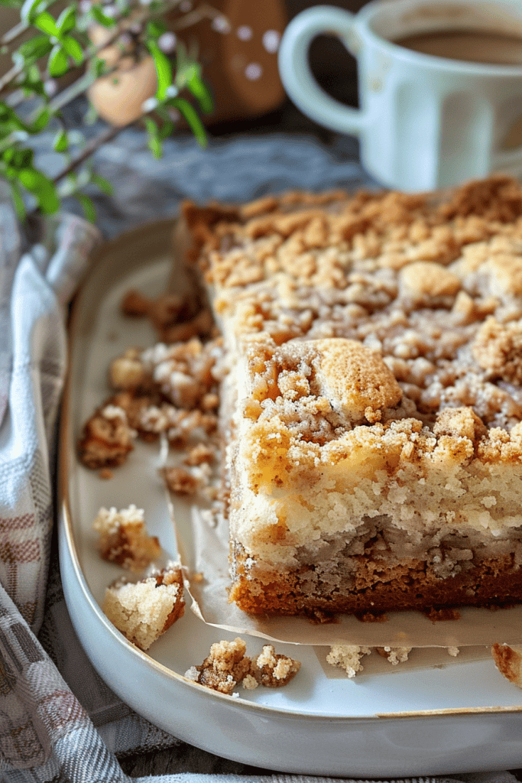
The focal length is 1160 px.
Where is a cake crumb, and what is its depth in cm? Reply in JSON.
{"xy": [241, 667], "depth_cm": 41.1}
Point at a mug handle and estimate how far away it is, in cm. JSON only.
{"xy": [303, 71], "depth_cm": 61.9}
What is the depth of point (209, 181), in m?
0.671
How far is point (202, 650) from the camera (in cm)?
42.2
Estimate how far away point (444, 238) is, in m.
0.516
